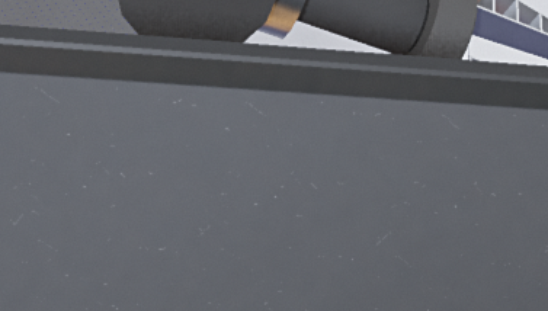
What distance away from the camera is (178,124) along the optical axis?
24.5cm

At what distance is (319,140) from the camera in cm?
25.3

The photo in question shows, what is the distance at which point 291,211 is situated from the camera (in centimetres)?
26.8

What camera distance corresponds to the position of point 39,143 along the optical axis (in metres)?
0.245

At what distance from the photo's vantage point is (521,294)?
0.298 meters

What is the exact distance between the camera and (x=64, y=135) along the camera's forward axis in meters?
0.244

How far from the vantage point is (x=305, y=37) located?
1439 mm
